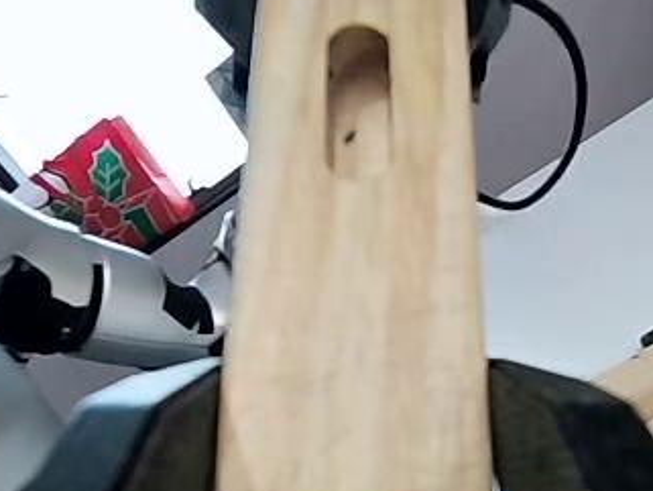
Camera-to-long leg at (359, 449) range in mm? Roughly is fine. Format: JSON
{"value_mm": 86}

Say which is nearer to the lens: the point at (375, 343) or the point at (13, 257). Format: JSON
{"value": "point at (375, 343)"}

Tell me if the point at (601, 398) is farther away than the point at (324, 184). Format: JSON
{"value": false}

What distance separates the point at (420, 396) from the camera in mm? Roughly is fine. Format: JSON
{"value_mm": 90}

